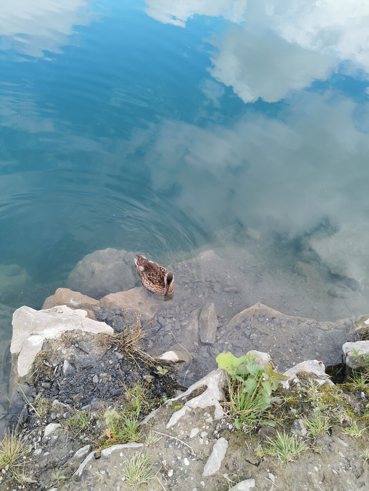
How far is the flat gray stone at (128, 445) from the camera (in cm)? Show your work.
Edge pixels: (100, 455), (142, 443)
True size: about 37.2 cm
Size in pixels = sqrt((142 - 100)^2 + (455 - 443)^2) = 44 px
Focal length: about 300 px
Depth = focal length * true size / size in pixels = 300 * 37.2 / 44 = 253.6 cm
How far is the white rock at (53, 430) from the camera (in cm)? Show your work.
Edge pixels: (43, 437), (59, 423)
True size: about 20.4 cm
Size in pixels = sqrt((59 - 43)^2 + (437 - 423)^2) = 21 px
Depth = focal length * true size / size in pixels = 300 * 20.4 / 21 = 291.4 cm
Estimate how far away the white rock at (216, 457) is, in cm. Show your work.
Edge pixels: (223, 437), (206, 476)
True size: about 34.1 cm
Size in pixels = sqrt((223 - 206)^2 + (476 - 437)^2) = 43 px
Depth = focal length * true size / size in pixels = 300 * 34.1 / 43 = 237.9 cm
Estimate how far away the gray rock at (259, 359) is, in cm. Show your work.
Edge pixels: (248, 351), (264, 366)
True size: about 24.7 cm
Size in pixels = sqrt((264 - 248)^2 + (366 - 351)^2) = 22 px
Depth = focal length * true size / size in pixels = 300 * 24.7 / 22 = 336.8 cm
